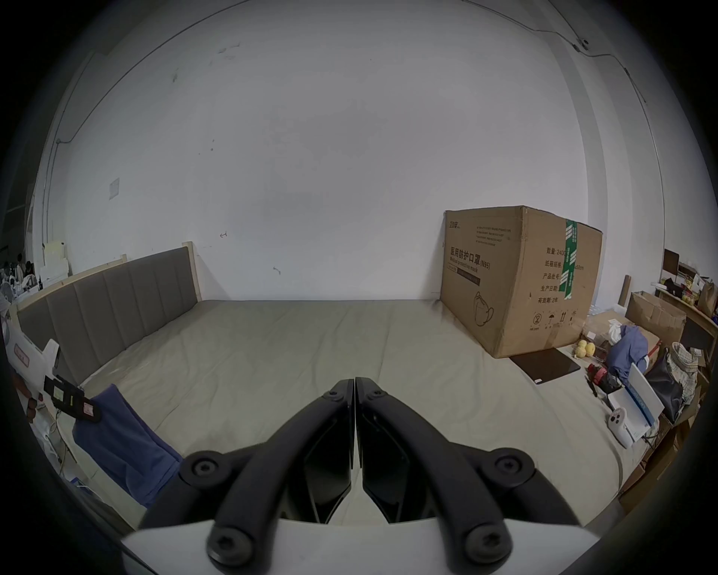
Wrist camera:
> Is point column 261, row 260 at a shallower depth than point column 439, row 392? (yes/no)
No
> Is point column 336, row 346 at a shallower depth than point column 285, row 220? (yes/no)
Yes
> What depth would a depth sensor at the camera report for point column 415, row 254? Use inches. Digits only.
44.0
> I need the actual distance from point column 307, row 288 to point column 285, row 220, not the on-screen one. Use inches. Digits only.
15.3
> Compute the depth of point column 307, row 288 in camera coordinates. Use inches. Digits only.
45.7
> What's the z-distance of point column 172, row 281 from the camera? Use inches. Digits only.
34.4
> Between point column 336, row 346 and point column 439, row 392, how far is it? Use inches. Digits only.
14.6
> Estimate, in the real 3D scene, the distance from point column 172, row 281 to point column 415, row 254. Use inches. Digits only.
53.8
